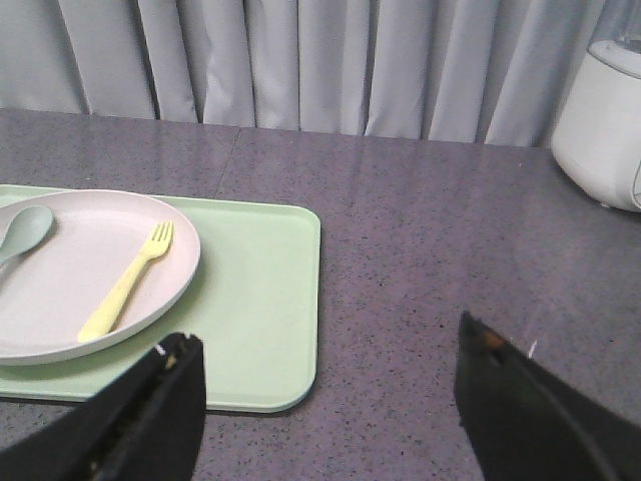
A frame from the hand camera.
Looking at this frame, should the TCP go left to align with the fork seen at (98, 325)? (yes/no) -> Yes
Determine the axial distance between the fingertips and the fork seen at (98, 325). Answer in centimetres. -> Approx. 23.8 centimetres
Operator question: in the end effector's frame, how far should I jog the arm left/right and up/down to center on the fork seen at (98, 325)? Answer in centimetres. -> Left 17.6 centimetres, then down 13.6 centimetres
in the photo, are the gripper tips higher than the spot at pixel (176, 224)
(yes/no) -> No
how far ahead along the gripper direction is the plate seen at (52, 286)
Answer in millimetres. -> Approx. 288 millimetres
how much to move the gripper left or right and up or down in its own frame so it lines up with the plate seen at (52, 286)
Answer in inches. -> Left 9.3 inches, then down 5.0 inches
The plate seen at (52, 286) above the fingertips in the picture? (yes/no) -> Yes
